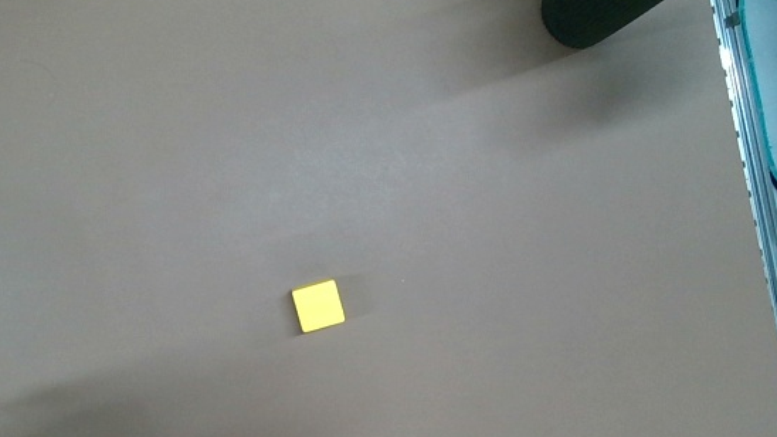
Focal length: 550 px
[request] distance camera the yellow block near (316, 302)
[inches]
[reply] 25 in.
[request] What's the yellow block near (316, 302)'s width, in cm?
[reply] 5 cm.
